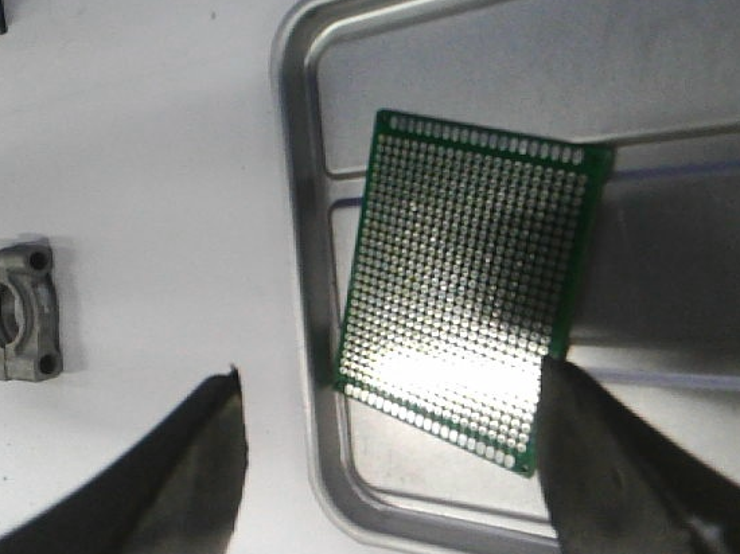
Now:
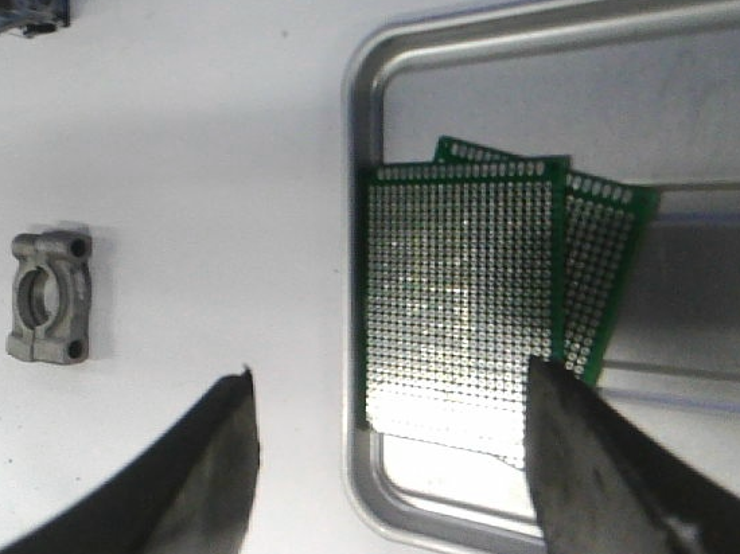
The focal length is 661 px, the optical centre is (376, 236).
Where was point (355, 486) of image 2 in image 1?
[325, 486]
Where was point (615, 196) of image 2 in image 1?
[565, 158]
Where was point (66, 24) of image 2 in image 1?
[3, 30]
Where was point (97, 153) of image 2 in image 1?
[47, 161]
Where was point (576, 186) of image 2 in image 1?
[523, 150]
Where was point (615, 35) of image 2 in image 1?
out of view
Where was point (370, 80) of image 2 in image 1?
[301, 56]
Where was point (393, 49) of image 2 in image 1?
[319, 20]
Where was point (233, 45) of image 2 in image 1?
[164, 32]
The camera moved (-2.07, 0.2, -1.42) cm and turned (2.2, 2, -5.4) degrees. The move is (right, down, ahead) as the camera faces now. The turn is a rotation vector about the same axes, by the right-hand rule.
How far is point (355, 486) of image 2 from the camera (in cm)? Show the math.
Match in image 1: (325, 486)
Lens distortion: small
Corrected for the turn = (325, 486) rotated by (-2.2, -2, 5.4) degrees = (276, 509)
Parallax in x = 276 - 355 = -79 px
Pixels from centre = 276 - 376 = -100 px
Depth = (focal length * move right - pixels from centre * move ahead) / parallax = (661 * (-2.07) - (-100) * (-1.42)) / (-79) = (-1368.27 - 142) / (-79) = -1510.27 / (-79) = 19.1 cm
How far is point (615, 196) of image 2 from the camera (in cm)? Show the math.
Match in image 1: (565, 158)
Lens distortion: small
Corrected for the turn = (565, 158) rotated by (-2.2, -2, 5.4) degrees = (545, 201)
Parallax in x = 545 - 615 = -70 px
Pixels from centre = 545 - 376 = 169 px
Depth = (focal length * move right - pixels from centre * move ahead) / parallax = (661 * (-2.07) - 169 * (-1.42)) / (-70) = (-1368.27 - (-239.98)) / (-70) = -1128.29 / (-70) = 16.1 cm
